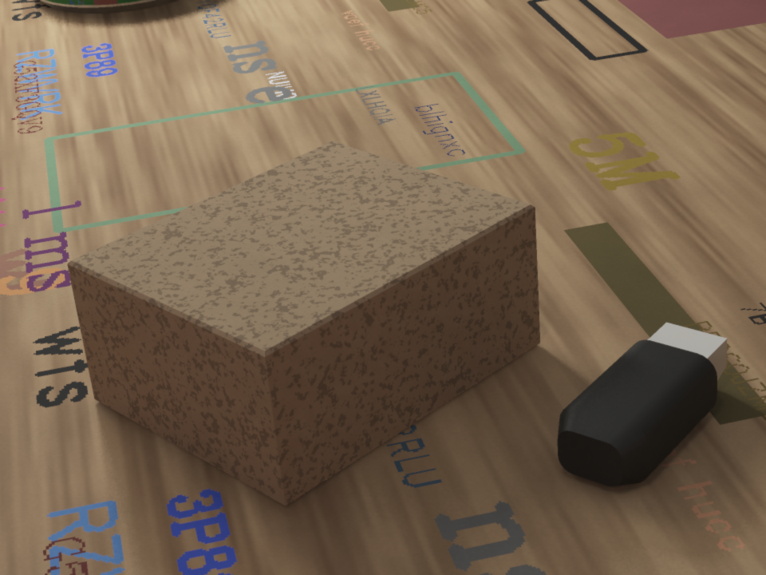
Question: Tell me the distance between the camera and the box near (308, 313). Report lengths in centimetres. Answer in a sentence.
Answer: The camera sees the box near (308, 313) at a depth of 32.9 cm.

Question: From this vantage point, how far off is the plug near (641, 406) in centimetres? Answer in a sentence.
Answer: Seen from the camera, the plug near (641, 406) lies at a depth of 32.9 cm.

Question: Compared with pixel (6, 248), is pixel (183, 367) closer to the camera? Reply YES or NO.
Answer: YES

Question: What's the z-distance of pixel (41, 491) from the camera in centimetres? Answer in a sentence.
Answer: The distance between the lens and pixel (41, 491) is 34.7 cm.

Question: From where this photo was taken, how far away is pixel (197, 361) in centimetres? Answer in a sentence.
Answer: The camera is separated from pixel (197, 361) by 33.6 cm.

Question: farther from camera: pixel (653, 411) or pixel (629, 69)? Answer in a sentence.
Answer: When pixel (653, 411) and pixel (629, 69) are compared by camera distance, the farther is pixel (629, 69).

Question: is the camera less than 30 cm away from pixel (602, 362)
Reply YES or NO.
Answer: NO

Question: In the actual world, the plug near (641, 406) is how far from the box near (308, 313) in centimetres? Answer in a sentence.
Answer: The 3D distance between the plug near (641, 406) and the box near (308, 313) comes to 7.4 cm.

